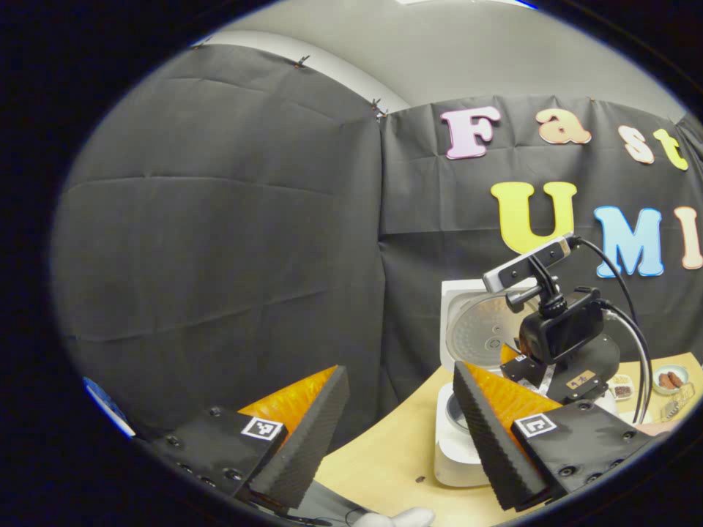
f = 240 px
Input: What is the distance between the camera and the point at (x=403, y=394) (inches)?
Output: Around 41.0 in.
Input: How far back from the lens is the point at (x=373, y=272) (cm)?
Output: Estimated at 107.8 cm.
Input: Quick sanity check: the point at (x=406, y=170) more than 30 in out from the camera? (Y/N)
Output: Y
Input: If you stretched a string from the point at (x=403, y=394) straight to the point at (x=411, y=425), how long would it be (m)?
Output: ~0.696 m
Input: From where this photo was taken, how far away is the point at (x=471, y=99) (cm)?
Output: It's about 82.9 cm away.
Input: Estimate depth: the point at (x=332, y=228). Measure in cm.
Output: Around 90.0 cm.
